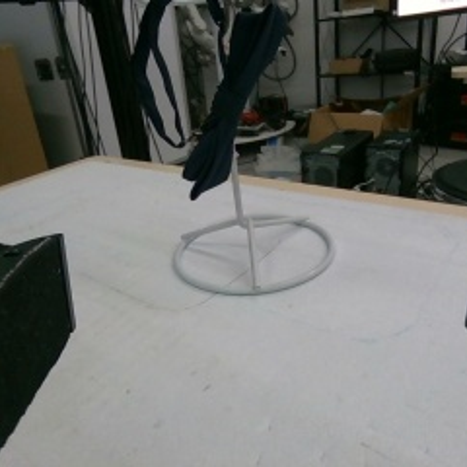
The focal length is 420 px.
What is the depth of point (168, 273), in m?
0.351
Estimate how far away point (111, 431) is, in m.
0.213
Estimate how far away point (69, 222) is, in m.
0.480
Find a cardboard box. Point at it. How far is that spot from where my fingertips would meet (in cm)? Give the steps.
Where the fingertips would meet: at (257, 257), depth ≈ 11.2 cm
Cardboard box: at (376, 115), depth ≈ 234.1 cm
Forward = object depth − fingertip depth = 234.1 − 11.2 = 222.9 cm
Right of the fingertips ≈ 83.8 cm
Down from the fingertips ≈ -65.5 cm
Straight-line distance = √(forward² + right² + down²) = √(222.9² + 83.8² + (-65.5)²) = 247.0 cm
